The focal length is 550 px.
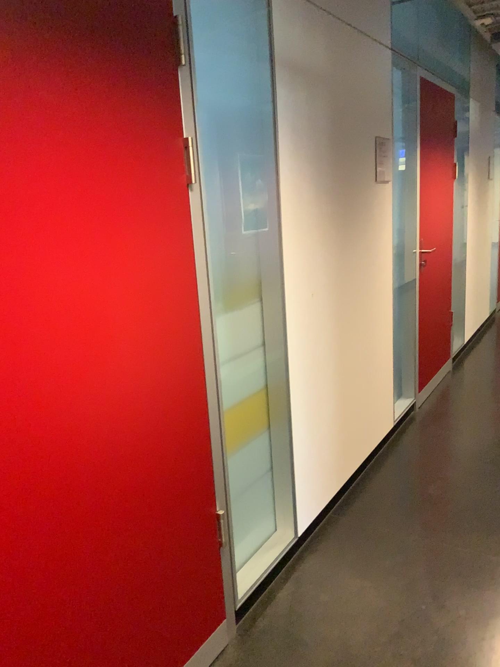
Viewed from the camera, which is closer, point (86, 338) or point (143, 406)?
point (86, 338)

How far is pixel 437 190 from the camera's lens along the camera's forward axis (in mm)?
3830

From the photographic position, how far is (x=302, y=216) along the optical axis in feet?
7.05

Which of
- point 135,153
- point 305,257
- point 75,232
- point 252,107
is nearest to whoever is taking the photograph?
point 75,232

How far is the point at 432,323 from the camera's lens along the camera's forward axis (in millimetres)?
4023

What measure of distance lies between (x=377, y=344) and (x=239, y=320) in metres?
1.27

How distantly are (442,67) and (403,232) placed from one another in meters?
1.30

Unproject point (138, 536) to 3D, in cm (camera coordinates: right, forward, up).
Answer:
(-29, 147, -56)

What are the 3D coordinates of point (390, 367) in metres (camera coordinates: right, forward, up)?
(0.83, 3.25, -0.24)

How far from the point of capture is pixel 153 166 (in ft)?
4.67

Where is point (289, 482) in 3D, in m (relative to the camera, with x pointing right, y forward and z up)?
(0.16, 2.24, -0.63)

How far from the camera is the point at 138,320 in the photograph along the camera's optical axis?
1.42 meters

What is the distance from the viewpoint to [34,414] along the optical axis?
116 centimetres

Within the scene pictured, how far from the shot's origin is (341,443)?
2.67m

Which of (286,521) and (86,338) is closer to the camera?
(86,338)

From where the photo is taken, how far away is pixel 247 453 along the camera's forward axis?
84.6 inches

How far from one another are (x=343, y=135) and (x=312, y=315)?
32.9 inches

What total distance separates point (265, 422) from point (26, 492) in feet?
3.85

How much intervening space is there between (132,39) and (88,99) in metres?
0.23

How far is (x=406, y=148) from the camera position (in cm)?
322

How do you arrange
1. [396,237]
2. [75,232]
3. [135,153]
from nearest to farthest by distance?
[75,232], [135,153], [396,237]

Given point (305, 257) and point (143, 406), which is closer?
point (143, 406)

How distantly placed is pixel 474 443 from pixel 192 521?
209 cm
